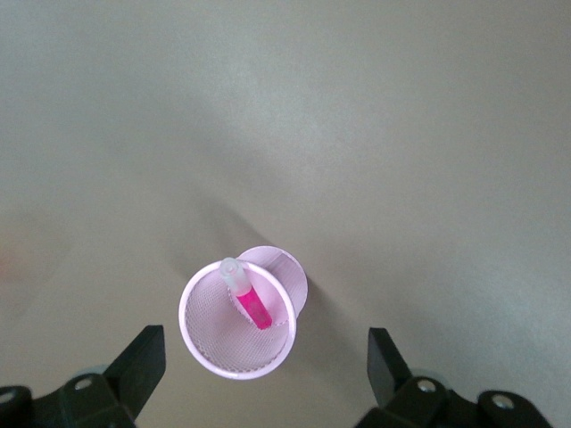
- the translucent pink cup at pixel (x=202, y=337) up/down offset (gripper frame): 1.7 inches down
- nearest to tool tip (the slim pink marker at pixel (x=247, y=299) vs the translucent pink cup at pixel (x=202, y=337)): the slim pink marker
